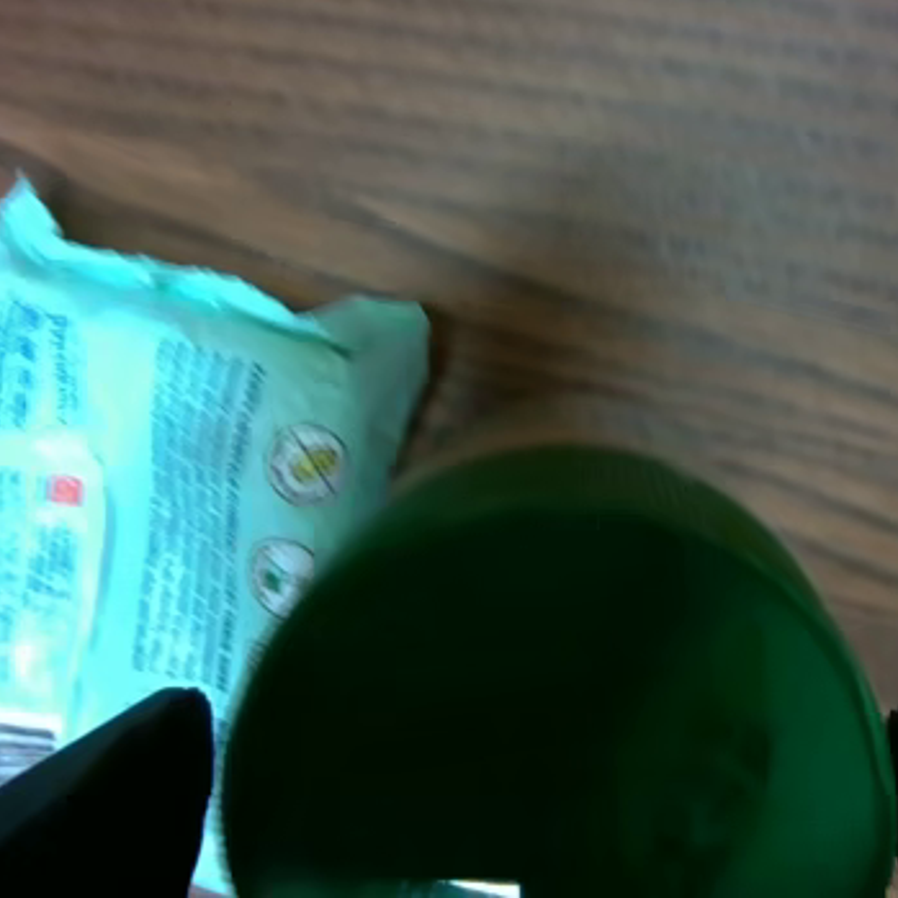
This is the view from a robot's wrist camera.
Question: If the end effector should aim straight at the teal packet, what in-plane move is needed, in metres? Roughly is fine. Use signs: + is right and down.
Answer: (-0.06, -0.02)

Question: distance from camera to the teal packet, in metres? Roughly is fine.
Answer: 0.13

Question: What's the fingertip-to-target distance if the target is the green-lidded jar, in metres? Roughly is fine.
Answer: 0.02

